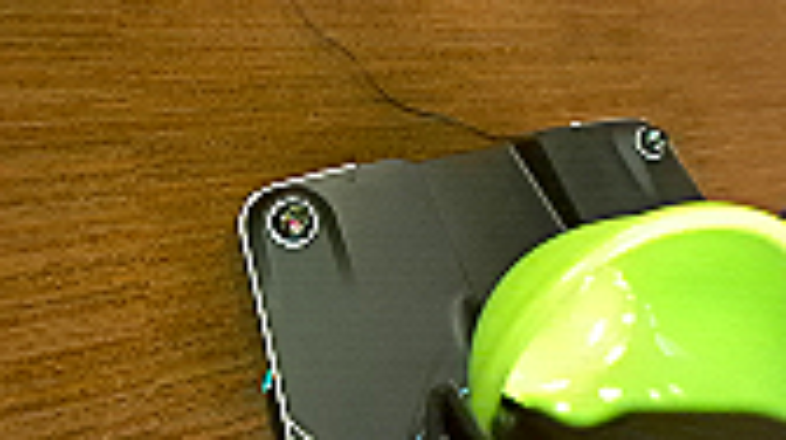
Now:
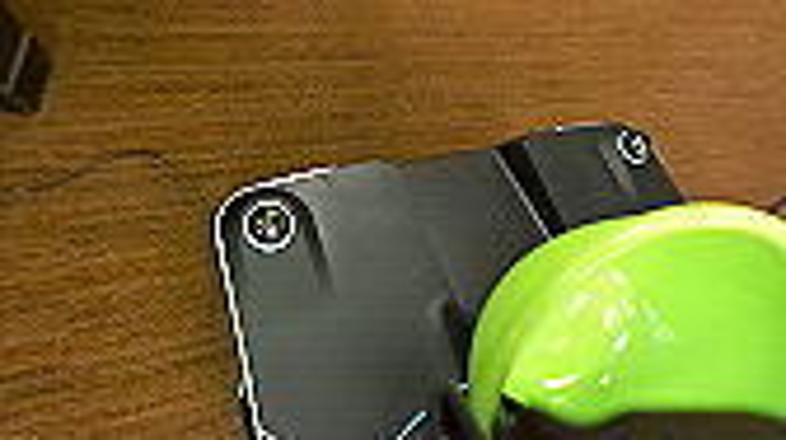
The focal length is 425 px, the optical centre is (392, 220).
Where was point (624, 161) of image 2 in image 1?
[641, 157]
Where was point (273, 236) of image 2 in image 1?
[296, 231]
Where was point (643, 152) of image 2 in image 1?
[660, 147]
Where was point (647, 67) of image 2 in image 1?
[662, 62]
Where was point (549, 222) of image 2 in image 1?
[567, 219]
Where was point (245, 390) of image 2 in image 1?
[273, 385]
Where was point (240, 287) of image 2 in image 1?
[265, 284]
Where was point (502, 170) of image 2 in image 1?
[519, 167]
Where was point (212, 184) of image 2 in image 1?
[229, 182]
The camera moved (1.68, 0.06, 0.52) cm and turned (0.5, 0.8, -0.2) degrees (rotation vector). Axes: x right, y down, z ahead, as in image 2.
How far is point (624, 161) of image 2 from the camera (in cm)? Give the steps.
In image 1: (641, 157)
Lens distortion: small
Without the rotation = (641, 157) rotated by (-0.5, -0.8, 0.2) degrees = (633, 162)
Parallax in x = 633 - 624 = 9 px, too small to triangulate
Depth by eye ≈ 64.3 cm
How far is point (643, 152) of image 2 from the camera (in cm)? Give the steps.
In image 1: (660, 147)
Lens distortion: small
Without the rotation = (660, 147) rotated by (-0.5, -0.8, 0.2) degrees = (652, 152)
Parallax in x = 652 - 643 = 9 px, too small to triangulate
Depth by eye ≈ 65.3 cm
